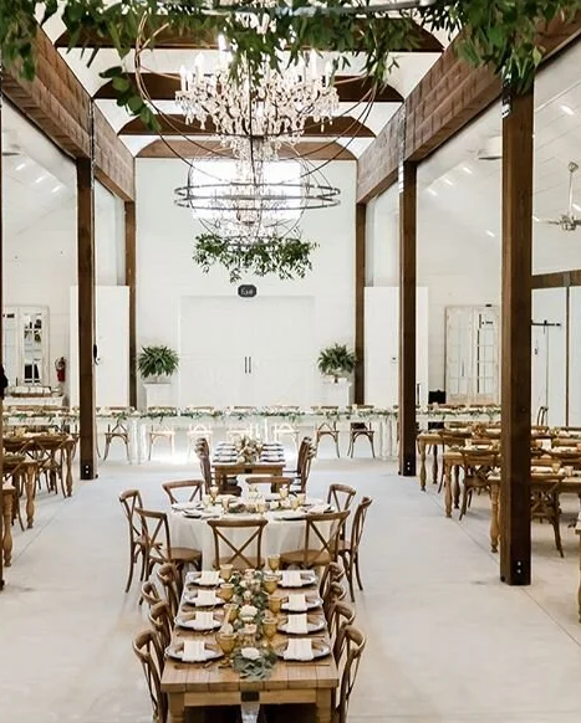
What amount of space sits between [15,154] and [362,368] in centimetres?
896

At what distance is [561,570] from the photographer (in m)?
9.71

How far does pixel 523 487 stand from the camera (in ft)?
30.0

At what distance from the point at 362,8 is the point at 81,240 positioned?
1210 cm

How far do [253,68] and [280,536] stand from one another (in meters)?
6.00

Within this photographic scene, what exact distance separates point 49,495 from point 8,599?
5.21 metres

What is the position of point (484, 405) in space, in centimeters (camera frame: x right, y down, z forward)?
(335, 76, 1819)

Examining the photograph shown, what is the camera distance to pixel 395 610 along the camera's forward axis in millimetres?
8423

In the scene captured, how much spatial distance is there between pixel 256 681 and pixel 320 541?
3985 millimetres

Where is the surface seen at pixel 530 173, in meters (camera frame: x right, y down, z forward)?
(2.07, -1.63, 9.04)

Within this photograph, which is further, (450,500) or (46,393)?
(46,393)

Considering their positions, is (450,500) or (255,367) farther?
(255,367)

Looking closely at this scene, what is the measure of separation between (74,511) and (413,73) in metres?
7.13

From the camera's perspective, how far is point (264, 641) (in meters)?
5.22

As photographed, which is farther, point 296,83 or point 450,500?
point 450,500

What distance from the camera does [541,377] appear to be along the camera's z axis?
61.1ft

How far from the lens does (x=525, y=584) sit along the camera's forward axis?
916cm

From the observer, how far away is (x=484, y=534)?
37.3 ft

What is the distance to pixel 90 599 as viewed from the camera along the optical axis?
8739 mm

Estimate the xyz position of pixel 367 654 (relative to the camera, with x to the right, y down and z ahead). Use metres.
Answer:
(0.54, 2.05, 7.34)

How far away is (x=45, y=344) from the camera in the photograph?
792 inches

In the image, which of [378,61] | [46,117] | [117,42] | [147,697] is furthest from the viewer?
[46,117]

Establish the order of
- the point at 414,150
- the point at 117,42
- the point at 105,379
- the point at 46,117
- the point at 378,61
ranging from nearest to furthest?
the point at 117,42 → the point at 378,61 → the point at 46,117 → the point at 414,150 → the point at 105,379
